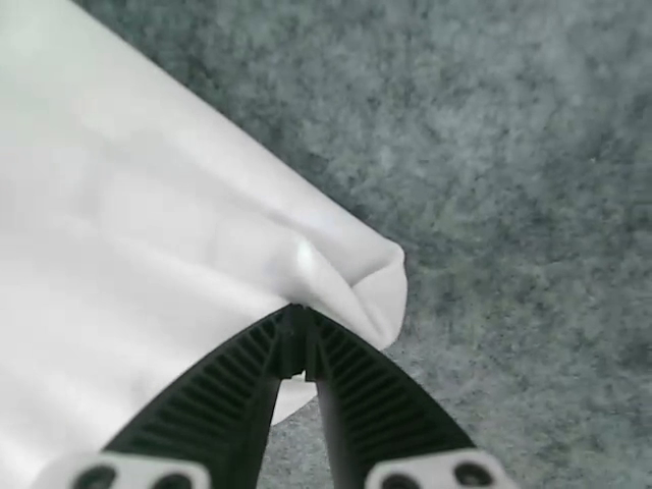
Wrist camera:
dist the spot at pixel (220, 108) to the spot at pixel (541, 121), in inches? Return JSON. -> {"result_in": 2.8}
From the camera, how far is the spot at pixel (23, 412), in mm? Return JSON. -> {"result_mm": 149}
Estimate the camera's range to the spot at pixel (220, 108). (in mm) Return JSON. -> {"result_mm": 102}
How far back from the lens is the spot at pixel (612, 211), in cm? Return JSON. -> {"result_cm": 10.9}
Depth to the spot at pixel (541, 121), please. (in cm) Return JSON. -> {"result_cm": 9.9}
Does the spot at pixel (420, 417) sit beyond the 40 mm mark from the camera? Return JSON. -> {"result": true}
